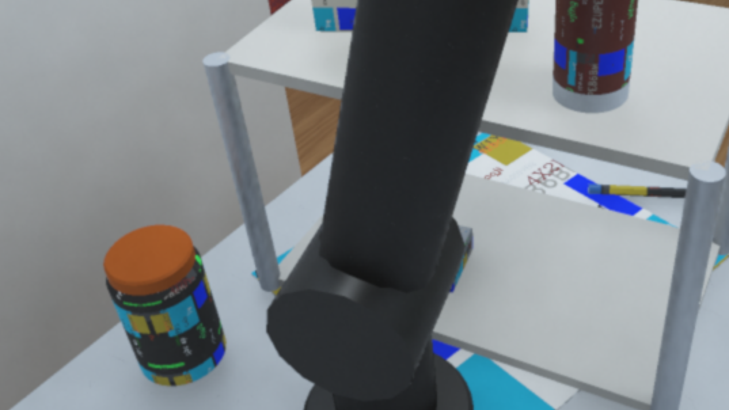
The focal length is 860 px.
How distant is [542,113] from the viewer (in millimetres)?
591

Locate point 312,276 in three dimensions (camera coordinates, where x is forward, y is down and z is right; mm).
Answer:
(543, 44, -32)

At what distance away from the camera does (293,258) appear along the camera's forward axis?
2.834ft

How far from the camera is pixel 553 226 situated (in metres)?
0.859

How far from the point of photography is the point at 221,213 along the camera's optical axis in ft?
4.453

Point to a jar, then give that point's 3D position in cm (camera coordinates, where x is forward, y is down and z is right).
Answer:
(164, 304), at (70.6, 8.0, -15.9)

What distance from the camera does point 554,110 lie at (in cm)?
59.2

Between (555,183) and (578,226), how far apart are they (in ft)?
0.277

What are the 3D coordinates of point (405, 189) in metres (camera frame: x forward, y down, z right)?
(0.475, -0.009, 0.023)

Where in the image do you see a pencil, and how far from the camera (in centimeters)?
(637, 190), 89.0 centimeters

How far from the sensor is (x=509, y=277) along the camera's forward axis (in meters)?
0.810

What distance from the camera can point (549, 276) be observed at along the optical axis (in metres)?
0.806

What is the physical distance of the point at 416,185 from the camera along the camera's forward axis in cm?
47.4
